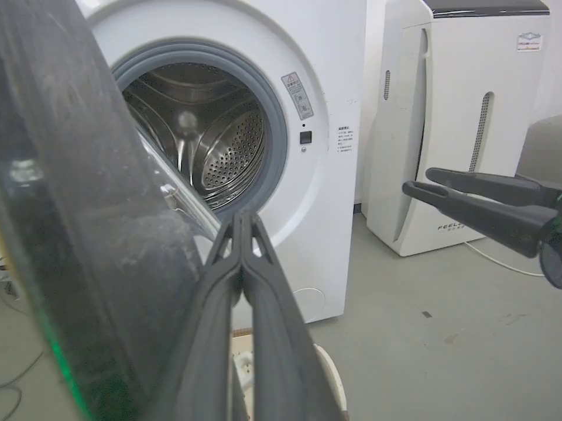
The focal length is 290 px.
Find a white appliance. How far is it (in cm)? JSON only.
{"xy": [462, 117], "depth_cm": 71.2}
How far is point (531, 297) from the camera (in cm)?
71.0
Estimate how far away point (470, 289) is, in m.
0.764
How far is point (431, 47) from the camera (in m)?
0.633
